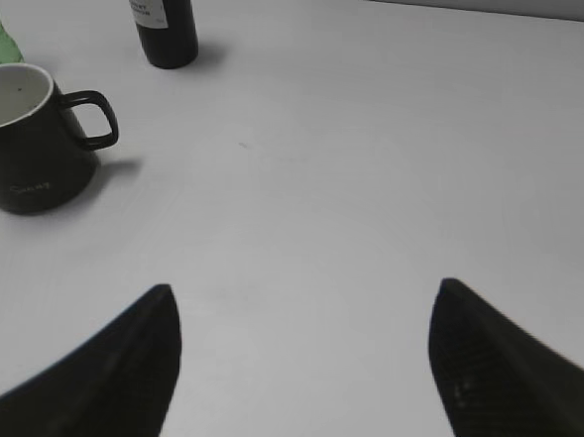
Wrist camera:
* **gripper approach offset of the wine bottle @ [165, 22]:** 42 centimeters.
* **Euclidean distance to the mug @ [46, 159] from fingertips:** 32 centimeters.
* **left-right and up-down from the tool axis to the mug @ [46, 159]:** 19 centimeters left / 4 centimeters down.
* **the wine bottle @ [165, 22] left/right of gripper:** Left.
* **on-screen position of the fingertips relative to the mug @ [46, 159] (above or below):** Below.
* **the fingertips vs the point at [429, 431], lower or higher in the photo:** Higher.
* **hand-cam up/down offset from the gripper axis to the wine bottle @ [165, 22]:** 5 centimeters up.
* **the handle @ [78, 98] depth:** 38 centimeters.
